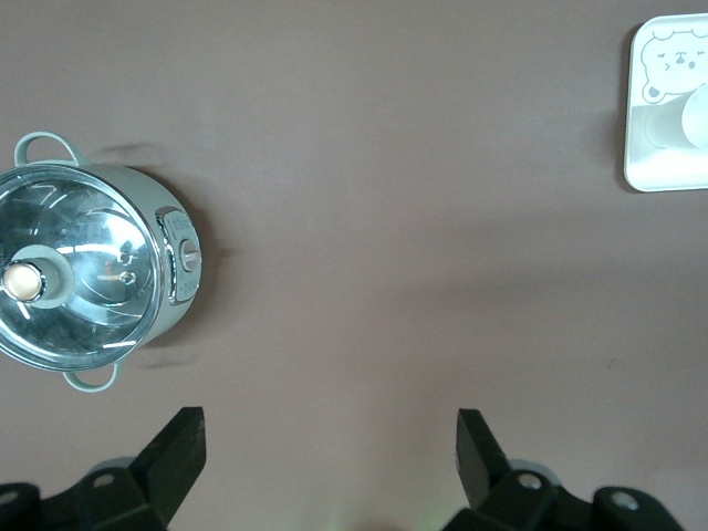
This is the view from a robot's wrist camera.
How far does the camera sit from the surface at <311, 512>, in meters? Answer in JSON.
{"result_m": 0.690}

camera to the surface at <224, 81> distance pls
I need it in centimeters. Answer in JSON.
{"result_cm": 57.5}

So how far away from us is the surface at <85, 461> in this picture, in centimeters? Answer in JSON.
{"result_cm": 67.7}

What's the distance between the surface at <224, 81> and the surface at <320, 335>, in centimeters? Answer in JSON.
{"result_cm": 37.8}

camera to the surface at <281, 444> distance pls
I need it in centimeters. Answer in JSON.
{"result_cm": 66.9}

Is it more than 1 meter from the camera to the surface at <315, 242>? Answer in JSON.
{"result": false}

